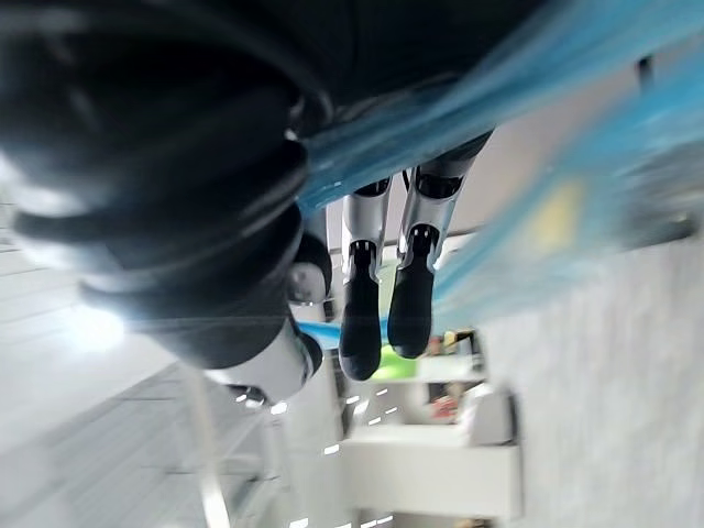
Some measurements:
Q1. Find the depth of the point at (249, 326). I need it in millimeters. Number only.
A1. 82

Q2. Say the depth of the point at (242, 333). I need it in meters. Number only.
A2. 0.082

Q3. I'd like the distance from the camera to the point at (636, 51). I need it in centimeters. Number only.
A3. 7.3

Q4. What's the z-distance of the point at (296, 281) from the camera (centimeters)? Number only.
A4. 11.2

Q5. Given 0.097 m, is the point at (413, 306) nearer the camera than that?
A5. nope

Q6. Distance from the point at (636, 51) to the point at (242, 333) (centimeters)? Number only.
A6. 11.2

